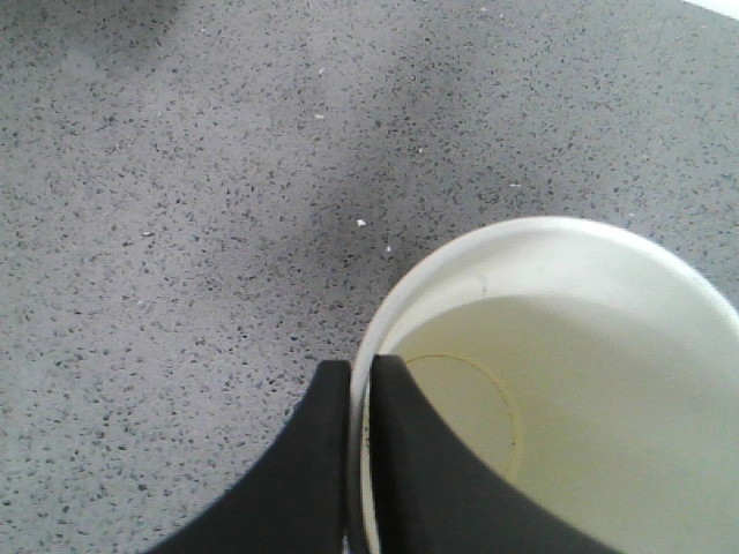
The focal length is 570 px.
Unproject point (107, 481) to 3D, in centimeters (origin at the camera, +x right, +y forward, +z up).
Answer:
(-9.6, 22.5, -9.0)

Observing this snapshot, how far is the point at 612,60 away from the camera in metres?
0.306

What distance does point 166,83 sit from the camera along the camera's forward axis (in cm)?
28.4

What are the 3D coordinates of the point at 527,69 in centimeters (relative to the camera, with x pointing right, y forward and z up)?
(9.1, 30.3, 9.7)

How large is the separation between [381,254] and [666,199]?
144 millimetres

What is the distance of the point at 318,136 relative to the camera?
0.927ft

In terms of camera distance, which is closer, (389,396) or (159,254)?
(389,396)

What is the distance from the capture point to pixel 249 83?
28.9 cm

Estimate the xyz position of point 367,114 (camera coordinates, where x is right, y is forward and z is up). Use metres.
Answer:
(0.007, 0.289, 0.070)

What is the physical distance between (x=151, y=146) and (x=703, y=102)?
281 mm

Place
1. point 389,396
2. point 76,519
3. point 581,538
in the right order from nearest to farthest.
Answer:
point 581,538 < point 389,396 < point 76,519

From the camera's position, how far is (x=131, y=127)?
0.274 metres

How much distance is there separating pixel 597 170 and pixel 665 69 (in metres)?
0.074

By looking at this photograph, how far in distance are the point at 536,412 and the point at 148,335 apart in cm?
16.0

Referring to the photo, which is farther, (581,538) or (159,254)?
(159,254)

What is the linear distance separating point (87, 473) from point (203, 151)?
147 mm

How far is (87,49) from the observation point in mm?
285

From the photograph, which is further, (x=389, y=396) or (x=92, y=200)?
(x=92, y=200)

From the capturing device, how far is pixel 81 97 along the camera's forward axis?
276 mm

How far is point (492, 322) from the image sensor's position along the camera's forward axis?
0.537 feet

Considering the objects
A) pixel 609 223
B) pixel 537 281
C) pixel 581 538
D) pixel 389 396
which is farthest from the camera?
pixel 609 223

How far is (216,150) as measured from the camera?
0.275 m

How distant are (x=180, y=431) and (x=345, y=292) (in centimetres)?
8.9
